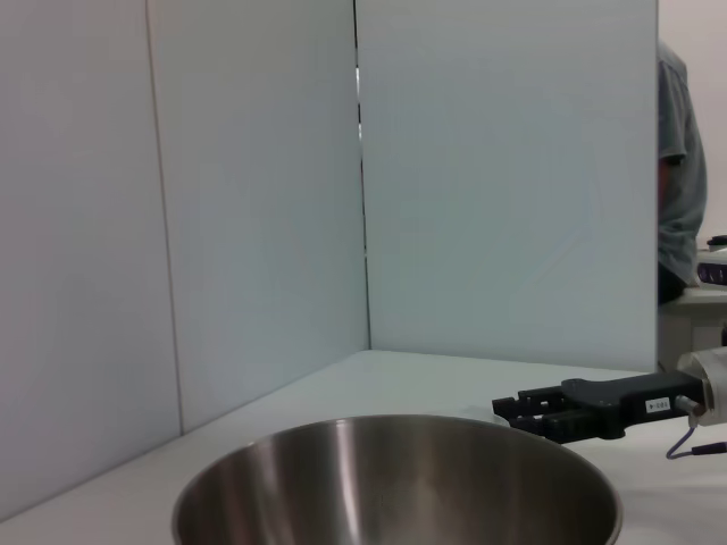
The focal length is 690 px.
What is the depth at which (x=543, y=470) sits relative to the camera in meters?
0.399

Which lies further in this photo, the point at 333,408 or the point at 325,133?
the point at 325,133

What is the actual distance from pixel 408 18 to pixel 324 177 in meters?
0.256

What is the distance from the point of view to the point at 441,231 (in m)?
0.987

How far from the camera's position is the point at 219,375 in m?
0.760

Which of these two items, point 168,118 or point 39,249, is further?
point 168,118

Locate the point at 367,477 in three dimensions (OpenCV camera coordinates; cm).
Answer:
(0.7, 13.0, 44.4)

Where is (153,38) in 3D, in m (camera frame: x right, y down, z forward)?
(-0.194, -0.228, 0.670)

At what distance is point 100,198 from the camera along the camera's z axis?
2.025 ft

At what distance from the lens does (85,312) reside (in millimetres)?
605

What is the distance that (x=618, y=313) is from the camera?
881 mm

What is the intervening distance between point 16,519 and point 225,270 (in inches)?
12.69

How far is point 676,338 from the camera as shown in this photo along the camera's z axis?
1682 millimetres

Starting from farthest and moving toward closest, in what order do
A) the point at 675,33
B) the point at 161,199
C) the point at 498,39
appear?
1. the point at 675,33
2. the point at 498,39
3. the point at 161,199

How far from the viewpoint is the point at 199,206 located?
2.392 feet

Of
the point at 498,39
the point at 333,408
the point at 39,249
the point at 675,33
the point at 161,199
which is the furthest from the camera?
the point at 675,33

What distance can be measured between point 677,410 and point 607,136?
0.457 m

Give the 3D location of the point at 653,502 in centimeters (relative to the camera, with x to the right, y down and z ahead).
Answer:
(21.8, 16.7, 51.2)

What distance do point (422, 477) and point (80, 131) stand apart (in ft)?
1.333

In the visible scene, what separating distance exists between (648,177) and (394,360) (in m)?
0.402

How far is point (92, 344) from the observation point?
0.612 m

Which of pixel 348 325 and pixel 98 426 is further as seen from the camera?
pixel 348 325

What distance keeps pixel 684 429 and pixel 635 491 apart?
0.151 meters
